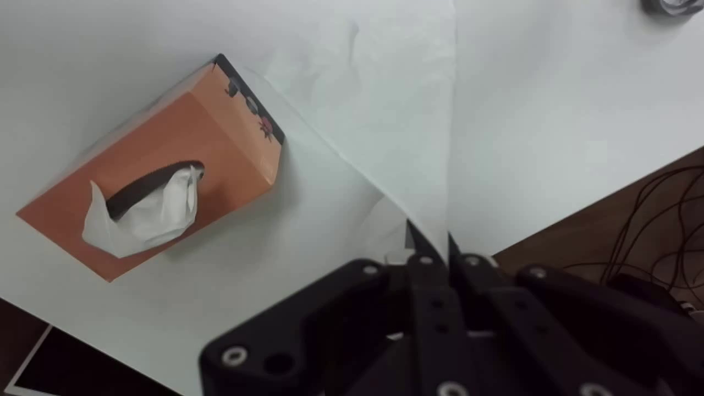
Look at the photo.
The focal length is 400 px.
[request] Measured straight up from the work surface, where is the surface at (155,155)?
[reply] The surface at (155,155) is 13.2 cm above the work surface.
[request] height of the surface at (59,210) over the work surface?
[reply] Measured up from the work surface, the surface at (59,210) is at 12.9 cm.
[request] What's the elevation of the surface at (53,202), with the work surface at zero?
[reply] Measured up from the work surface, the surface at (53,202) is at 12.9 cm.
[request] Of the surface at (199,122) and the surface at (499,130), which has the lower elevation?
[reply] Of the surface at (199,122) and the surface at (499,130), the surface at (499,130) is lower.
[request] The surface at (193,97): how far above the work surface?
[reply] Measured up from the work surface, the surface at (193,97) is at 13.3 cm.
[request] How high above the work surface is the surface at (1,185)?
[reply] The surface at (1,185) is 0.0 cm above the work surface.
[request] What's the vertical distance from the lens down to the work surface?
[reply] The camera is 47.7 cm above the work surface.
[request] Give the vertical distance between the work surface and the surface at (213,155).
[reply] Relative to the work surface, the height of the surface at (213,155) is 13.4 cm.
